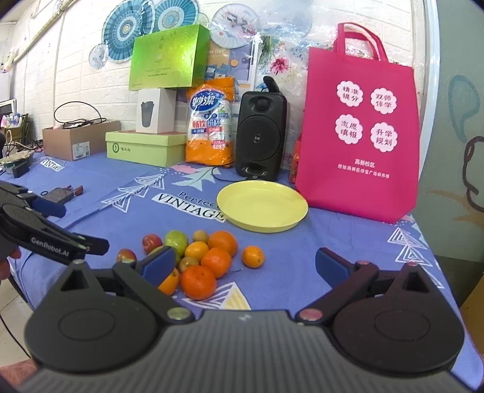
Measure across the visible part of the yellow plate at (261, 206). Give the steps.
Real size ≈ 18.2 cm
Edge pixels: (216, 199), (306, 213)
Size in pixels = √((306 − 216)² + (213 − 199)²) = 91 px
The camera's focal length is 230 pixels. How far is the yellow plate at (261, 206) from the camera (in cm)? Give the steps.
Depth = focal length × real size ÷ size in pixels = 230 × 18.2 ÷ 91 = 46.0 cm
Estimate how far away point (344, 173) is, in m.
0.463
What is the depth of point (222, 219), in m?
0.425
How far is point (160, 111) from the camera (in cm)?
65.3
